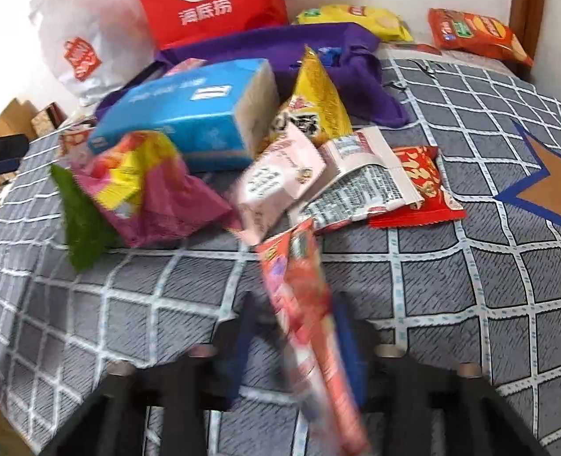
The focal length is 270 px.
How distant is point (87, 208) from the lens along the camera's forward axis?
0.160 meters

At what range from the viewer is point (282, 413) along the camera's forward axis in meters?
0.102

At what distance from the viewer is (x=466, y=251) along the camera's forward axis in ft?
0.393

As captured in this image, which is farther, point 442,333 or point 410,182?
point 410,182

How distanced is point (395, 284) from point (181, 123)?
0.158 meters

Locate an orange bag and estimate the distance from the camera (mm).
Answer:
[477, 33], 267 mm

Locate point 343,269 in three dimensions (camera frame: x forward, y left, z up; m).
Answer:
(0.134, -0.031, -0.021)

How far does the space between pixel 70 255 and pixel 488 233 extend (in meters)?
0.277

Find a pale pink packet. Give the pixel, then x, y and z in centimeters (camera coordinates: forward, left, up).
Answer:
[280, 180], at (14.7, 0.0, 2.6)

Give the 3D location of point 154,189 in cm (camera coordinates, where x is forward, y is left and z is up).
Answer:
(13.4, 6.8, 2.0)

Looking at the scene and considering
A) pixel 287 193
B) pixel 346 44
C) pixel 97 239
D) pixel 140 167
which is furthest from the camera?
pixel 346 44

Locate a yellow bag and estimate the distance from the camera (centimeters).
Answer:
[360, 19], 31.4 centimeters

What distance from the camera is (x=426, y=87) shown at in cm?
21.9

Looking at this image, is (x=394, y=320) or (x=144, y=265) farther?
(x=144, y=265)

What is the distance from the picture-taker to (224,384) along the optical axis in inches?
2.72

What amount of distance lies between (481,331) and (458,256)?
4.3 centimetres

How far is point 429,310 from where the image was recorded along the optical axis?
108 mm

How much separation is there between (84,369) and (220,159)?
17.4cm

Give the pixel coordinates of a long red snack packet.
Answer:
[309, 319]

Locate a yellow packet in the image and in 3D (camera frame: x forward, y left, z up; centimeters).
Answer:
(321, 102), at (16.2, -2.6, 8.1)

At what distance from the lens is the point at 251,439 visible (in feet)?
0.320

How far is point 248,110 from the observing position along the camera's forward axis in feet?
0.538
